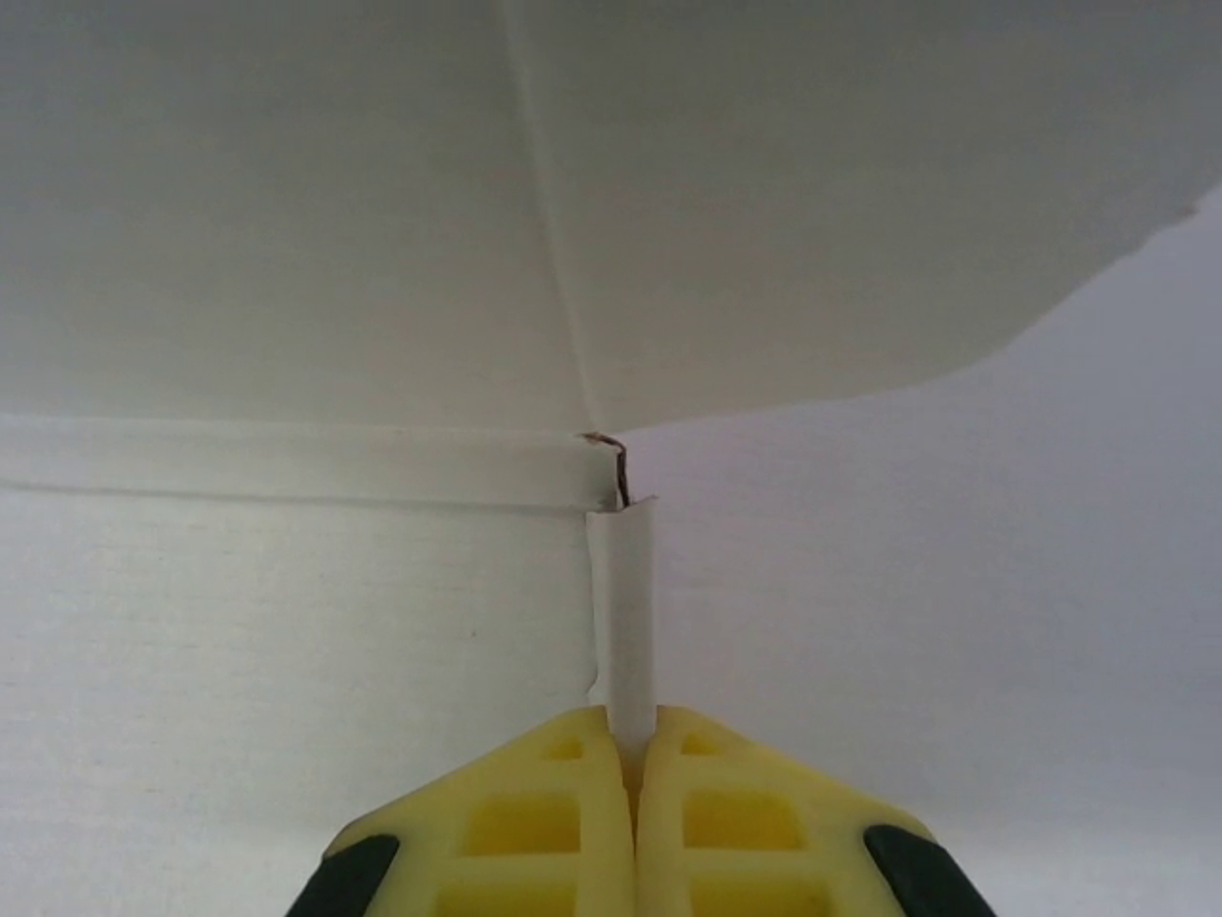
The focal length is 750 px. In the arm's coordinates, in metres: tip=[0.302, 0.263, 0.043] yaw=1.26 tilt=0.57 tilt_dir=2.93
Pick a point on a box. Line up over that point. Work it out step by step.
Box: at (340, 258)
Where the gripper would land: (632, 699)
Offset right in the picture ≈ -0.049 m
Offset up in the picture ≈ 0.074 m
Picture right, in the arm's axes = (cos(yaw), sin(yaw)) = (cos(1.26), sin(1.26)) = (0.306, 0.952)
Picture up, in the arm's axes = (-sin(yaw), cos(yaw)) = (-0.952, 0.306)
Move = offset right * picture right + offset up * picture up = -0.049 * (0.306, 0.952) + 0.074 * (-0.952, 0.306) = (-0.085, -0.024) m
Target = tip + move = (0.302, 0.263) + (-0.085, -0.024) = (0.217, 0.239) m
Length of the move = sqrt((-0.085)^2 + (-0.024)^2) = 0.088 m
Lined up already (within 0.02 m)? 0.088 >= 0.02, so no
